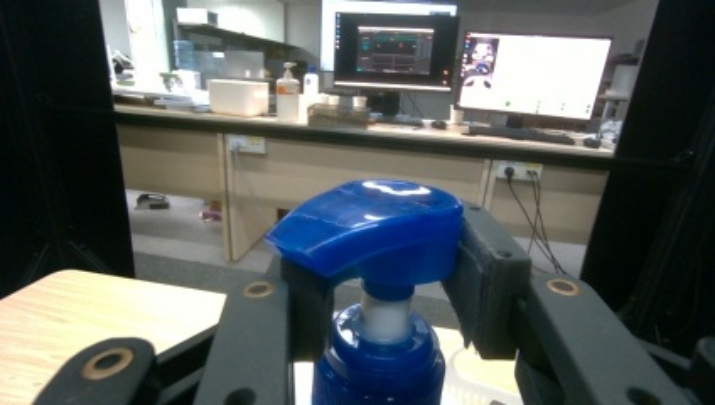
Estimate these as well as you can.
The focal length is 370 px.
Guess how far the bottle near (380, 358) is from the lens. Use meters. approximately 0.09 meters
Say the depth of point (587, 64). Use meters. approximately 1.57 meters
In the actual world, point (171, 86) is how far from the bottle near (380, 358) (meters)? approximately 2.07 meters
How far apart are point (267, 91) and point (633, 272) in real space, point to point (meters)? approximately 1.60 meters
